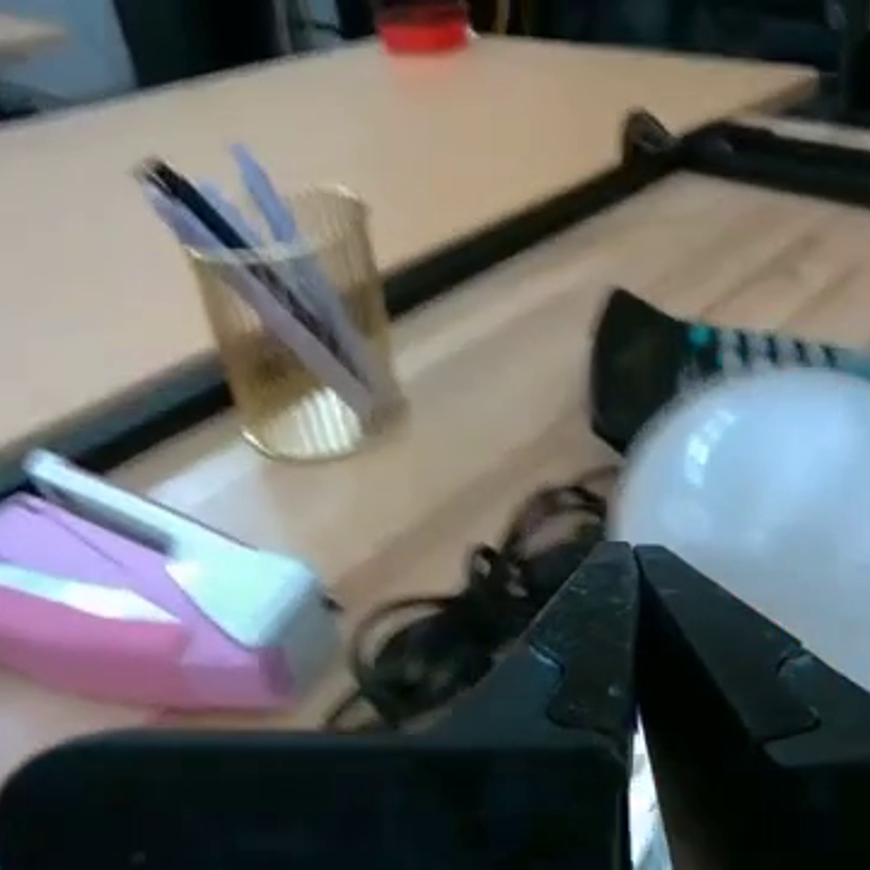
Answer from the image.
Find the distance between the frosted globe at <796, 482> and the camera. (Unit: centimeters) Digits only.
12.0
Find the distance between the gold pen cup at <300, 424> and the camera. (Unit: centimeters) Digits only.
35.3
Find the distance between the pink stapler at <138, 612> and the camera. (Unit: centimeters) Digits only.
24.1
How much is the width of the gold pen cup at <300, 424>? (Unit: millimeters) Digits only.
74
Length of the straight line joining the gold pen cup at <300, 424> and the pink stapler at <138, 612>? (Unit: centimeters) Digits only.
12.9
